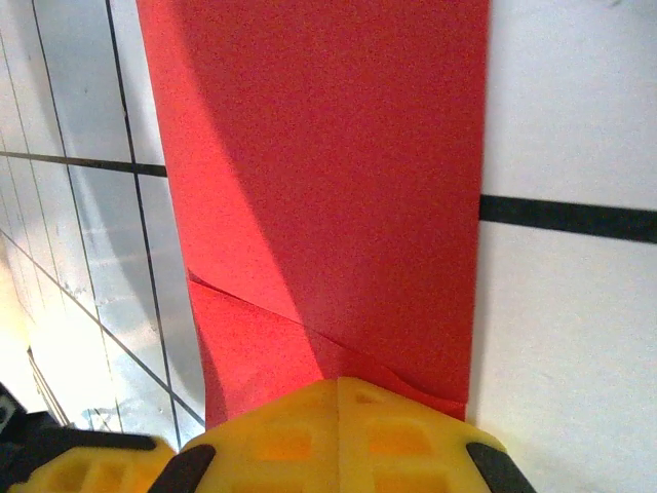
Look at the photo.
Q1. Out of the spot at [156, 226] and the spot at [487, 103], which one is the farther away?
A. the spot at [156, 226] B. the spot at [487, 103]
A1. A. the spot at [156, 226]

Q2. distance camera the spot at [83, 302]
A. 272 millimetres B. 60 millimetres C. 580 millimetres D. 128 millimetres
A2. A. 272 millimetres

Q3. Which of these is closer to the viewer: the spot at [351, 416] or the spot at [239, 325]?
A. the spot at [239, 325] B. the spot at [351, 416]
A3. B. the spot at [351, 416]

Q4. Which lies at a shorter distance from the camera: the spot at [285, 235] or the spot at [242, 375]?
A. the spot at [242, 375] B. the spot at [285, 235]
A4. B. the spot at [285, 235]

